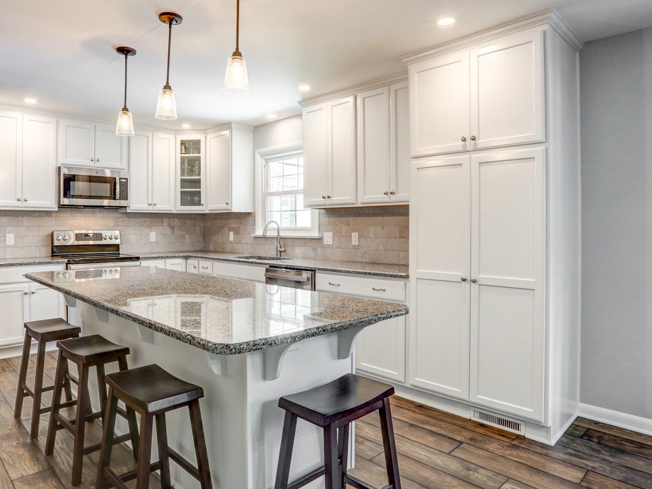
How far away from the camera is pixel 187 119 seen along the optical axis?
4.77m

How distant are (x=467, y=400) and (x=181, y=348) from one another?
1.84m

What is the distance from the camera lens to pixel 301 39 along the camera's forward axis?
2.83 metres

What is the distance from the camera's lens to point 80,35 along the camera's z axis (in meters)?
2.66

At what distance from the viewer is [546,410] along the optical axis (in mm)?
2595

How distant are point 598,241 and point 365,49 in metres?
1.90

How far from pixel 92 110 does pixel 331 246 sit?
268 cm

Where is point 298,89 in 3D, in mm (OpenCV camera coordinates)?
(-236, -1287, 3800)

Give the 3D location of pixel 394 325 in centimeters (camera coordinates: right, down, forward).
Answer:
(47, 57, 329)

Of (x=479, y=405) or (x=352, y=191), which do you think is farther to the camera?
(x=352, y=191)

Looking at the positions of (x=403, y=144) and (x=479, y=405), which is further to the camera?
(x=403, y=144)

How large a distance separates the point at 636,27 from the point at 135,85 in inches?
135

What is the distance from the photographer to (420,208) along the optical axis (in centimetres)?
309

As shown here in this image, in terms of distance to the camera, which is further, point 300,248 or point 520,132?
point 300,248

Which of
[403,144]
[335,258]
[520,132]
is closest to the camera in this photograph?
[520,132]

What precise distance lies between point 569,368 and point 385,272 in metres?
1.25

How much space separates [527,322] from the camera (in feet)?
8.72

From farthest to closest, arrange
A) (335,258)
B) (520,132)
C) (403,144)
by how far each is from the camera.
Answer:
(335,258) > (403,144) > (520,132)

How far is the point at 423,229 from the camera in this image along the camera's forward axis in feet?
10.1

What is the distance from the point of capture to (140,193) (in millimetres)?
4987

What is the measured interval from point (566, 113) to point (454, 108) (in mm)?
632

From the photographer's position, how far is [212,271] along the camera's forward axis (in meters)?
4.75

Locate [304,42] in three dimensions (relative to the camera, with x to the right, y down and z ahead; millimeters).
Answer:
(-142, -1271, 2883)
